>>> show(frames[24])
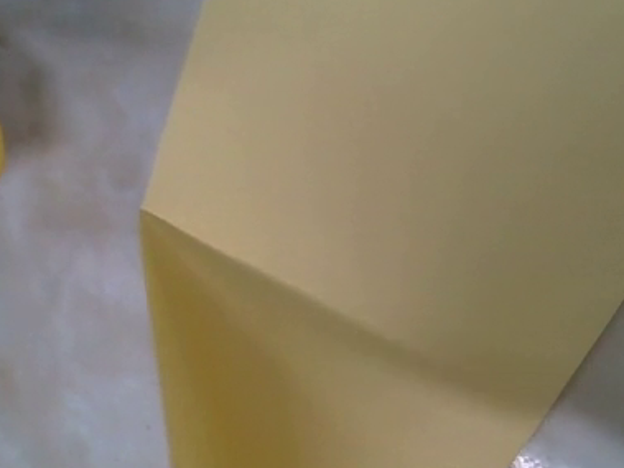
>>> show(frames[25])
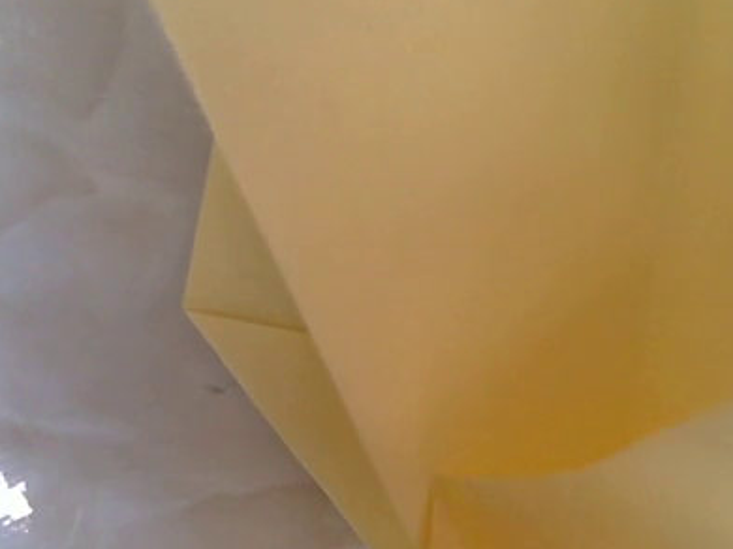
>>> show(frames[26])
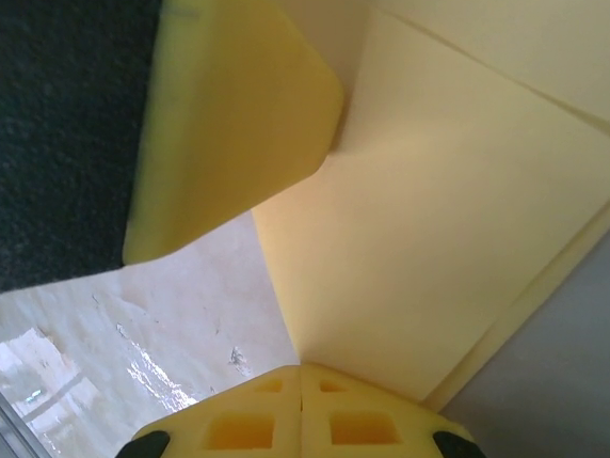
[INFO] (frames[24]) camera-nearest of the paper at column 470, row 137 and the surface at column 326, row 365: The paper at column 470, row 137
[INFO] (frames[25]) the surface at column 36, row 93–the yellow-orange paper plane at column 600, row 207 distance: 2.7 inches
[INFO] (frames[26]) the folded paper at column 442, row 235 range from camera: 2.7 inches
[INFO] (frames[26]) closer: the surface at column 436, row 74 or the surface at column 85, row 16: The surface at column 85, row 16
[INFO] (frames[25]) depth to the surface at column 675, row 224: 3.9 inches
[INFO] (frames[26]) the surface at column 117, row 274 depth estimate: 5.2 inches
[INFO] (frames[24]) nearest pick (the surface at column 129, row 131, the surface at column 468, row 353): The surface at column 468, row 353
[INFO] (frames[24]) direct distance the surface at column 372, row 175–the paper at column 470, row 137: 0.8 inches
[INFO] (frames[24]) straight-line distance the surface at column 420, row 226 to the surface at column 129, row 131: 3.0 inches
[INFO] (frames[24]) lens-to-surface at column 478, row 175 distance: 4.5 inches
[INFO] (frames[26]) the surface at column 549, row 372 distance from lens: 2.5 inches
